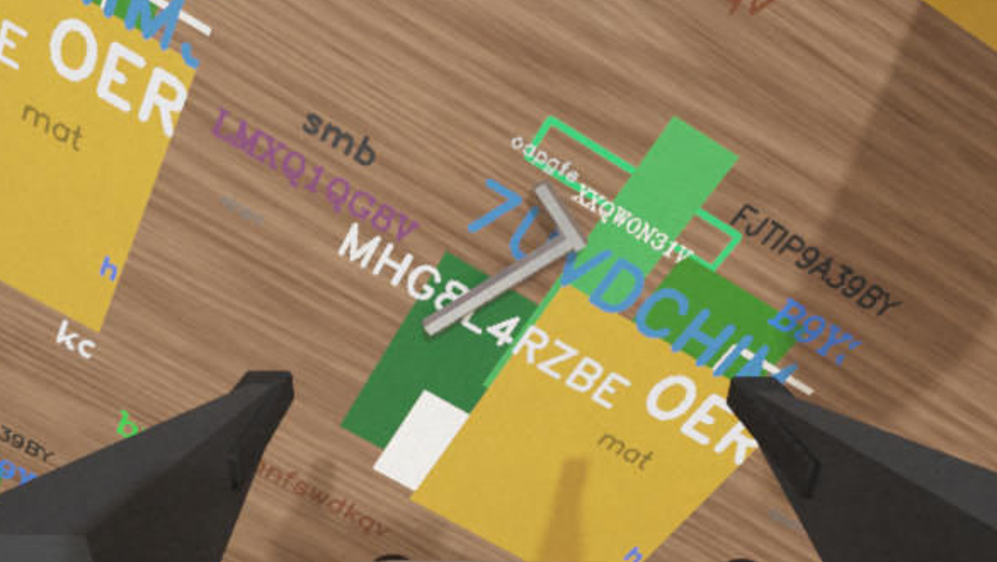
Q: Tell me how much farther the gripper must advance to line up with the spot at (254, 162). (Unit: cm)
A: About 9.2 cm.
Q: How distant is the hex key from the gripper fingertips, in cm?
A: Something like 7.7 cm.
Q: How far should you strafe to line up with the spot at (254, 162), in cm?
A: Roughly 9.5 cm to the left.
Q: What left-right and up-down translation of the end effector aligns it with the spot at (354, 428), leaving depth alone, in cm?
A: 6.3 cm to the left and 8.5 cm down.
